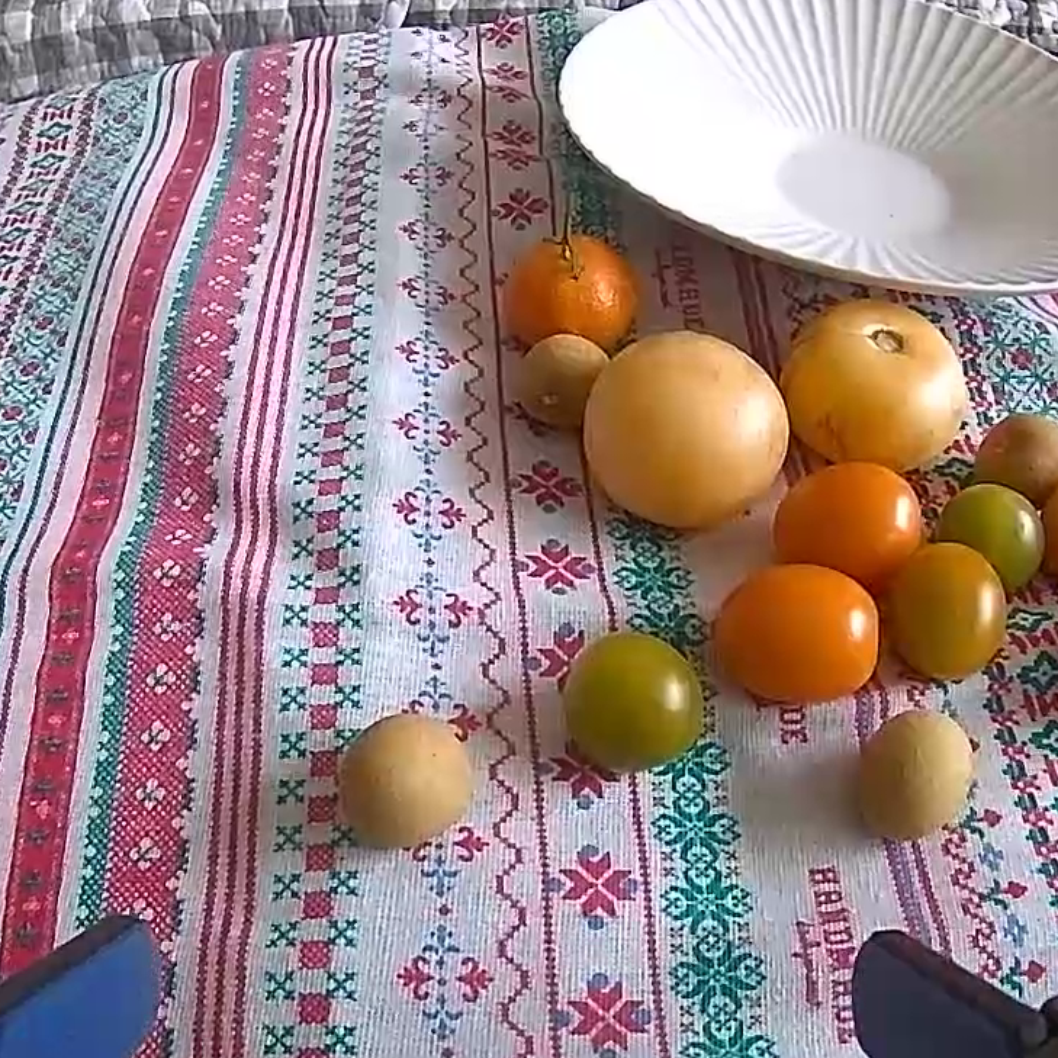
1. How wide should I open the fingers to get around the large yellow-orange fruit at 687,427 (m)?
Just about 0.051m.
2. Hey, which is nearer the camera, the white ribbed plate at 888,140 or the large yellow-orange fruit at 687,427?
The large yellow-orange fruit is nearer the lens.
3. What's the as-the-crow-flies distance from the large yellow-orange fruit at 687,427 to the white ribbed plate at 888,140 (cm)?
Around 20.4cm.
